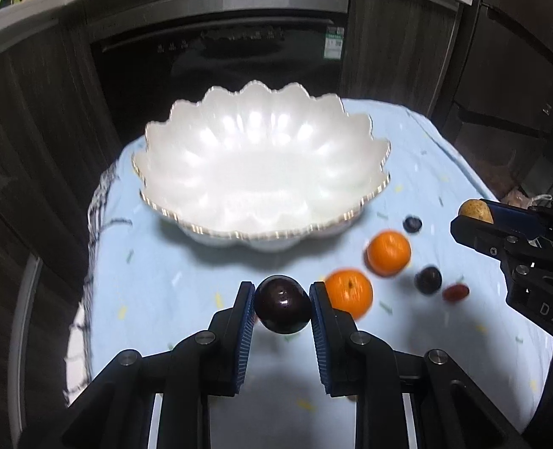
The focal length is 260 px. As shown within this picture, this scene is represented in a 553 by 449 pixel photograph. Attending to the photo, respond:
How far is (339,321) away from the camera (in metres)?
0.09

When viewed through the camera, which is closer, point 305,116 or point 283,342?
point 283,342

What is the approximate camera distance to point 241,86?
550 millimetres

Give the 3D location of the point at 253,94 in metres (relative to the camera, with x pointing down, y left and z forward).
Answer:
(-0.196, 0.035, 0.355)

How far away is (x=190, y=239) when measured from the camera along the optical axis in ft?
0.85

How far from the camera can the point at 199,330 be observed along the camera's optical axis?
204 millimetres

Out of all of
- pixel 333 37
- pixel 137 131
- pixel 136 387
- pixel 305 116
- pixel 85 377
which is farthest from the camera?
pixel 137 131

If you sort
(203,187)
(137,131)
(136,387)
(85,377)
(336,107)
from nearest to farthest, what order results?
(136,387) → (85,377) → (203,187) → (336,107) → (137,131)

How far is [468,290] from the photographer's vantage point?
20.8 centimetres

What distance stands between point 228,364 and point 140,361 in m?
0.03

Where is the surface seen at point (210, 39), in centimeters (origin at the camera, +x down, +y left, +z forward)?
(-39.8, 14.4, 44.0)

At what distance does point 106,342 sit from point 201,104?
0.32m

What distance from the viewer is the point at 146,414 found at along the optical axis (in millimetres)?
52

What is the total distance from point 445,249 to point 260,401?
25.0 centimetres

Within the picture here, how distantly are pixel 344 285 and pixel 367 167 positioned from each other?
0.15 metres

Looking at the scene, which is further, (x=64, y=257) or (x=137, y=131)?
(x=137, y=131)

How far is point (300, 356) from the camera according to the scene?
0.19 meters

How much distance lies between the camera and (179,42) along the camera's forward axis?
16.91 inches

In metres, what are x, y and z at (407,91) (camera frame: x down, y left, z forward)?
(-0.377, -0.369, 0.592)

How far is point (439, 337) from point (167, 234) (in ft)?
0.97

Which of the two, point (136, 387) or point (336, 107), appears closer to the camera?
point (136, 387)

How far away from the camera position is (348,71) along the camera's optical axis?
542mm

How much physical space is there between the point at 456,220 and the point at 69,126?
66.2cm
